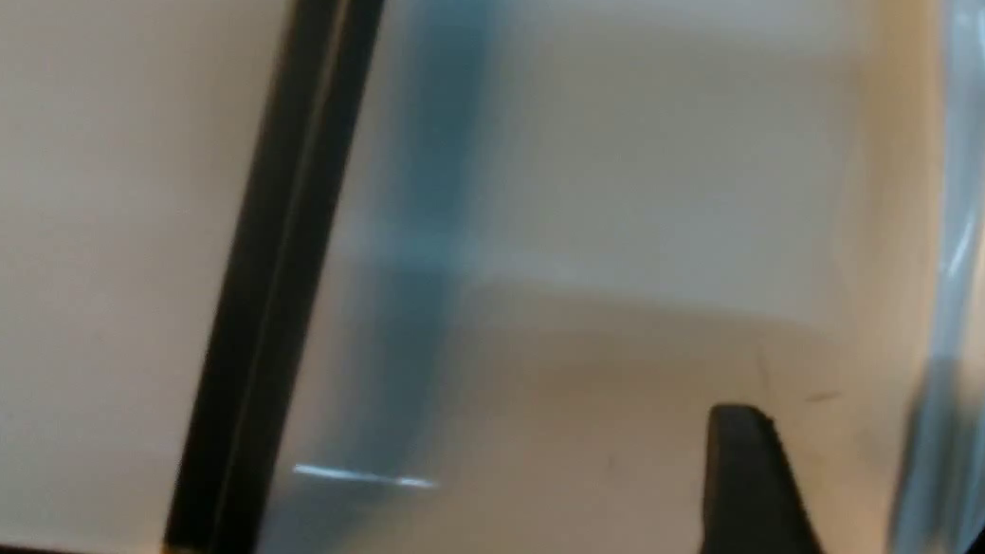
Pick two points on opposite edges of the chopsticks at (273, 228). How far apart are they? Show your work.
Real size ≈ 1.4 cm
Opposite edges: (238, 220), (327, 241)
Size in the image = sqrt((327 - 238)^2 + (241 - 220)^2) = 91 px
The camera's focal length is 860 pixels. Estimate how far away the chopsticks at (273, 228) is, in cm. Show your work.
Depth = focal length * real size / size in the image = 860 * 1.4 / 91 = 13.2 cm
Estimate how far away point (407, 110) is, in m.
0.131
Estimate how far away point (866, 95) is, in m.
0.134
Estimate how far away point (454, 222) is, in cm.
13.8
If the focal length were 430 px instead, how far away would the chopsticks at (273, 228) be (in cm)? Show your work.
Depth = focal length * real size / size in the image = 430 * 1.4 / 91 = 6.6 cm
